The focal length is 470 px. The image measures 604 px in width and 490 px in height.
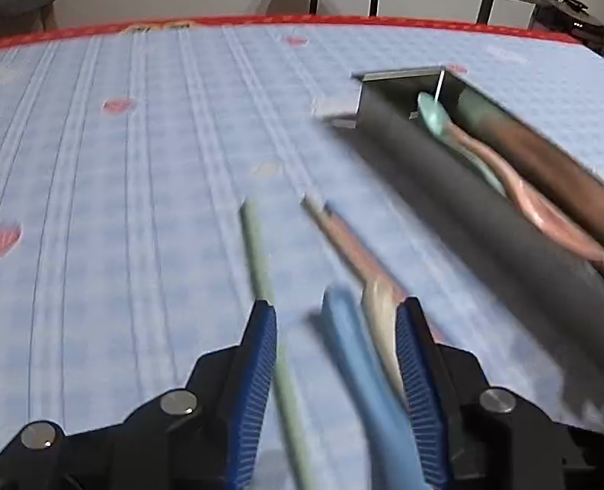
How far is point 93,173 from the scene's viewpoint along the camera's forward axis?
28.2 cm

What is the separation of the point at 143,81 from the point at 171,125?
0.285ft

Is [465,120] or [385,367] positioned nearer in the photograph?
[385,367]

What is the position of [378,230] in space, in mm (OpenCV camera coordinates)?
(44, -8, 270)

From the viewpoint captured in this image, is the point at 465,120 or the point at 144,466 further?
the point at 465,120

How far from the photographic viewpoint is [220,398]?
0.084 m

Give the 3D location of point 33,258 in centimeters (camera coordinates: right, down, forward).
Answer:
(-14.6, 1.0, 22.5)

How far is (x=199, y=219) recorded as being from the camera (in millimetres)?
263

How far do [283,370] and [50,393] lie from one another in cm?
10.3

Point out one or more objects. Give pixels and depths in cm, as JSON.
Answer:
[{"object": "pink chopstick", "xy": [343, 244], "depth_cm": 25.7}, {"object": "blue spoon", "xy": [397, 481], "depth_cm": 15.8}, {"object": "green chopstick", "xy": [293, 419], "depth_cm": 18.1}]

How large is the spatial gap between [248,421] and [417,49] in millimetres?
517

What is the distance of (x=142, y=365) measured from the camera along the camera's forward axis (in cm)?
19.1

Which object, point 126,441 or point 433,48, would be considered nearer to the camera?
point 126,441

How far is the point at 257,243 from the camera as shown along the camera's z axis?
0.829ft

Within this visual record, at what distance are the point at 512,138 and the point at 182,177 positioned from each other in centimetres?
23.8

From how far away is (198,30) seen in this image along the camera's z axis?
49.0 cm

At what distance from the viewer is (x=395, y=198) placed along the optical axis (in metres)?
0.294

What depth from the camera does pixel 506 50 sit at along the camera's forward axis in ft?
1.839
